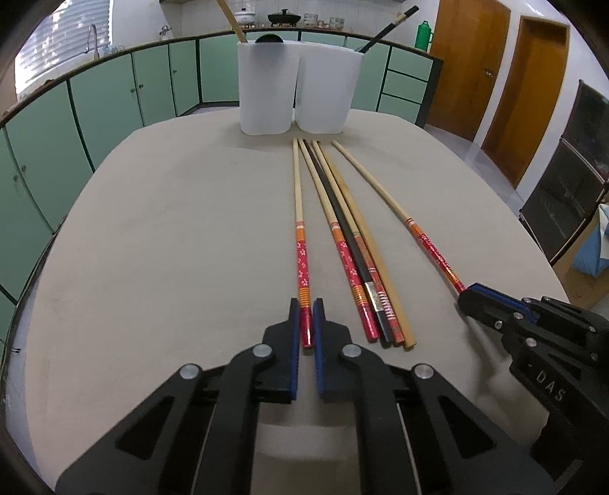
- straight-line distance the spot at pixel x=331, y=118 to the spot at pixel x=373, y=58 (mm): 1799
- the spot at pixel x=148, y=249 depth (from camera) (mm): 144
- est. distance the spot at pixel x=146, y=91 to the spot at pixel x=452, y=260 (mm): 1827
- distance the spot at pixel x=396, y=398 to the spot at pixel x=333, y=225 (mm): 124
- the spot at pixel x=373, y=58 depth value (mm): 1343
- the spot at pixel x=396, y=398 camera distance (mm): 61
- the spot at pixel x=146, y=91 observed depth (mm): 1024
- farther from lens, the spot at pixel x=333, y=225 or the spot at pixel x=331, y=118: spot at pixel x=331, y=118
